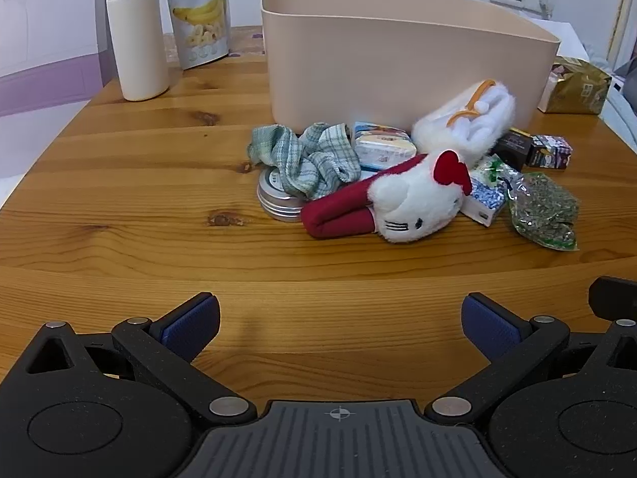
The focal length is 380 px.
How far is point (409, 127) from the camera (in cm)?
33.8
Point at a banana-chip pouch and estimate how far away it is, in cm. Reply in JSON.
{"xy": [198, 14], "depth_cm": 45.7}
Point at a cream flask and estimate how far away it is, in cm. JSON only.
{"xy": [135, 32], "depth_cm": 35.0}
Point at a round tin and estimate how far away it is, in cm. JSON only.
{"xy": [279, 201], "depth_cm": 25.2}
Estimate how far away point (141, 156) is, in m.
0.317
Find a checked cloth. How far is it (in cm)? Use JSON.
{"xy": [302, 158], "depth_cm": 25.1}
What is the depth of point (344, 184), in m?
0.259
